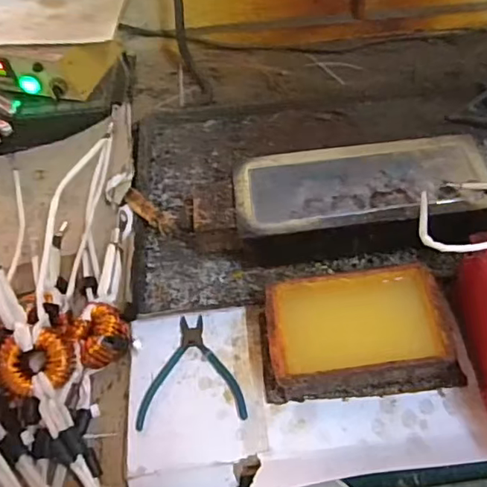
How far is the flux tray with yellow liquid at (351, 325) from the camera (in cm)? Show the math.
Opposite edges: (262, 346), (451, 323)
Physical size ~ 22.7 cm
Apparent size = sqrt((451 - 262)**2 + (346 - 323)**2) = 190 px
Focal length ~ 540 px
Distance = focal length * physical size / apparent size = 540 * 22.7 / 190 = 64.5 cm
